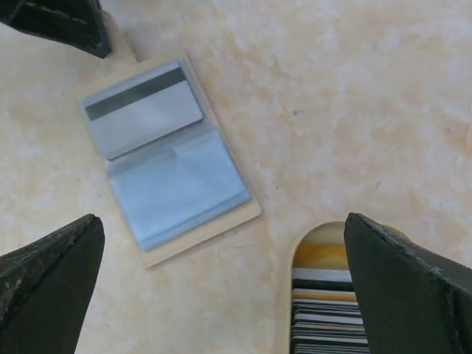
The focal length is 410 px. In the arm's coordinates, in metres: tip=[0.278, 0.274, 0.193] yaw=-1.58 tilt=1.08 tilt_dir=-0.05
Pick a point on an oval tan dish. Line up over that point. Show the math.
Oval tan dish: at (296, 268)
Where the gripper would land: (210, 240)
Error right in the picture ≈ 0.064 m
Error up in the picture ≈ -0.021 m
Picture right, in the arm's axes = (cos(yaw), sin(yaw)) = (cos(-1.58), sin(-1.58)) = (-0.009, -1.000)
Picture up, in the arm's axes = (-sin(yaw), cos(yaw)) = (1.000, -0.009)
Move = error right × picture right + error up × picture up = 0.064 × (-0.009, -1.000) + (-0.021) × (1.000, -0.009) = (-0.022, -0.064) m
Goal = tip + move = (0.278, 0.274) + (-0.022, -0.064) = (0.256, 0.210) m
Distance to move = √((-0.022)² + (-0.064)²) = 0.068 m
Lined up before moving (within 0.02 m)? 0.068 ≥ 0.02, so no
